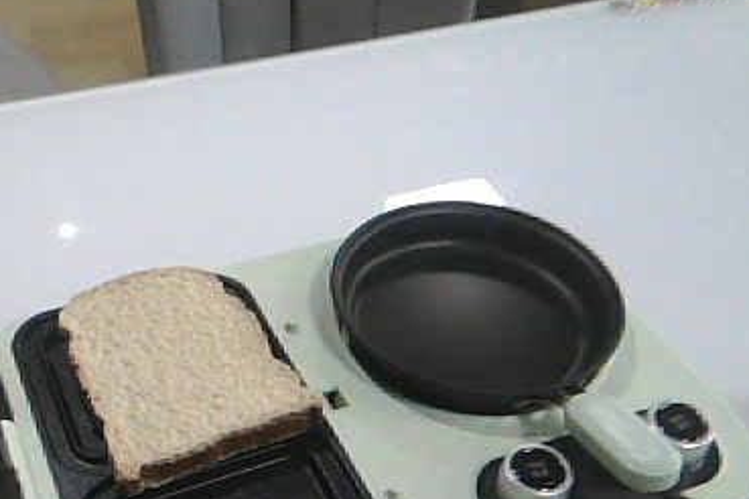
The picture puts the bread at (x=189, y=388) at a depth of 50.0 centimetres.
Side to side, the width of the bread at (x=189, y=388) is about 9.8 centimetres.
